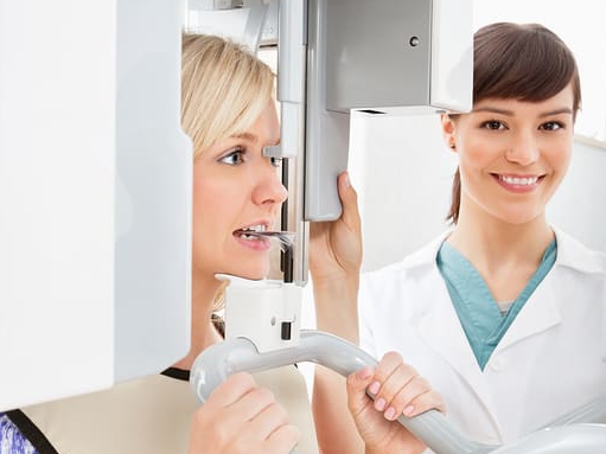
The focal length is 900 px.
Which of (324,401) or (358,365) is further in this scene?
(324,401)

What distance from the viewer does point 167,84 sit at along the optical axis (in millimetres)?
502

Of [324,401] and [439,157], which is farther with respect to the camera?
[439,157]

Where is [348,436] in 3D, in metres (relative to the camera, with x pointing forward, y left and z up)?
(1.22, -0.06, -0.29)

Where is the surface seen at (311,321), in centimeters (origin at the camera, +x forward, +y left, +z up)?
(139, -1, -15)

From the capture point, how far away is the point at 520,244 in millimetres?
1474

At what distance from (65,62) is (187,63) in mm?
483

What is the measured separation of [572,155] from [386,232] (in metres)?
0.33

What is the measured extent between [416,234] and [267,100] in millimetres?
734

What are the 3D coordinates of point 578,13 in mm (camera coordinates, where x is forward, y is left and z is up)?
(1478, -437, 339)

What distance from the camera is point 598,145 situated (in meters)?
1.46

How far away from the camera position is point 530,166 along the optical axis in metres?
1.44

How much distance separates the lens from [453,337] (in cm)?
145

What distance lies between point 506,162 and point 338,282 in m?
0.40

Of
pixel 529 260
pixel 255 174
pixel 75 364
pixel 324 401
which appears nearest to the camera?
pixel 75 364

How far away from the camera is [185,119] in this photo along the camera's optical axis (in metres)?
0.86

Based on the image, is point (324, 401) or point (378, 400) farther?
point (324, 401)

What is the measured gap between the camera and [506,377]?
4.66 feet

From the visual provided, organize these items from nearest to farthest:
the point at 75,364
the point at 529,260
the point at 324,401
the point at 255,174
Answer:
the point at 75,364 → the point at 255,174 → the point at 324,401 → the point at 529,260

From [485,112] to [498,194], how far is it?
0.44ft

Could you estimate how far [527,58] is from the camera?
56.8 inches

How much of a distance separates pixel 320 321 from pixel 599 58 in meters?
0.64

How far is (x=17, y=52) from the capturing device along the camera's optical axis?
0.39 metres
